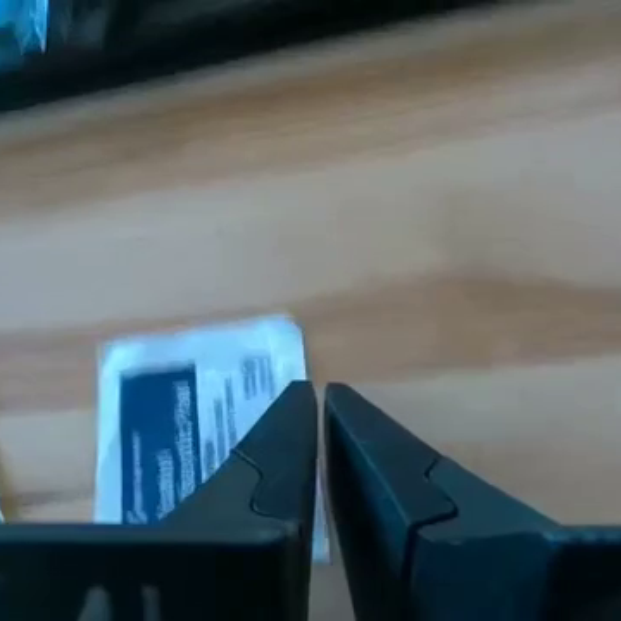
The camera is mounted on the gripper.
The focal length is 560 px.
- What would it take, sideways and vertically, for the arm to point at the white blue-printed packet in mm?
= left 28 and up 1
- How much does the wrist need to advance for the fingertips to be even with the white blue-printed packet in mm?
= 12
